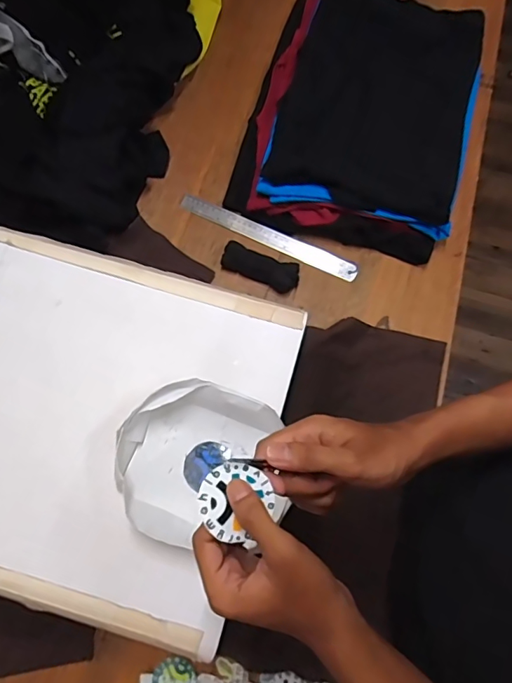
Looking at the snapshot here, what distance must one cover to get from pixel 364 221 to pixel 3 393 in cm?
58.4

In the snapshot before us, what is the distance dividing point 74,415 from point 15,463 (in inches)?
3.19

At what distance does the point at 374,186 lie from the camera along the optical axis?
78.8cm

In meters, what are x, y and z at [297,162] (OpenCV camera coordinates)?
(0.066, -0.285, 0.765)

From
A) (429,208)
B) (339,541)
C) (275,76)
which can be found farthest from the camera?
(275,76)

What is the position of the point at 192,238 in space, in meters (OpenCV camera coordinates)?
(-0.108, -0.175, 0.819)

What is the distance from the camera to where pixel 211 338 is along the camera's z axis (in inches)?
23.08

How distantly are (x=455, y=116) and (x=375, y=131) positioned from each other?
0.526 feet

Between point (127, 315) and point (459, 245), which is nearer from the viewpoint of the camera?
point (127, 315)

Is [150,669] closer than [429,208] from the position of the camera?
Yes

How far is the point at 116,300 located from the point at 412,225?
48.7 centimetres

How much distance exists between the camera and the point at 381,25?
90.8 centimetres

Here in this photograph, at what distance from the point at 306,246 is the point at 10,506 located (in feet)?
1.849

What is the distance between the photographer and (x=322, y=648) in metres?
0.335

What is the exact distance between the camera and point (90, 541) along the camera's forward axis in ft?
1.712

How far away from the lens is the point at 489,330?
1601 millimetres

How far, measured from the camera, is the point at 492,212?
5.733 feet

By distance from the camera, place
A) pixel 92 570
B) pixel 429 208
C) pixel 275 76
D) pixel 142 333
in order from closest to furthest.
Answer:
1. pixel 92 570
2. pixel 142 333
3. pixel 429 208
4. pixel 275 76

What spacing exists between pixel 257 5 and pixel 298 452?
3.291 ft

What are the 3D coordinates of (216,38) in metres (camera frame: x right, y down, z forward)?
(-0.078, -0.599, 0.953)

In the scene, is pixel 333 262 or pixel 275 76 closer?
pixel 333 262

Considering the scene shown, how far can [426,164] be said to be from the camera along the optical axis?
2.904 feet

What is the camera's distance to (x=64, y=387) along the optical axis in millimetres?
574
